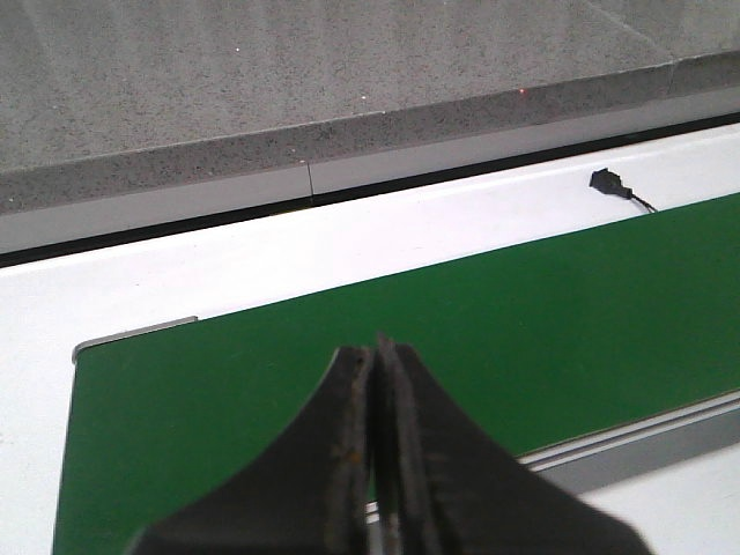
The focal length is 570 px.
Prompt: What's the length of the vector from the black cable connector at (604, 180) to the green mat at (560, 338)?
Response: Around 10.8 in

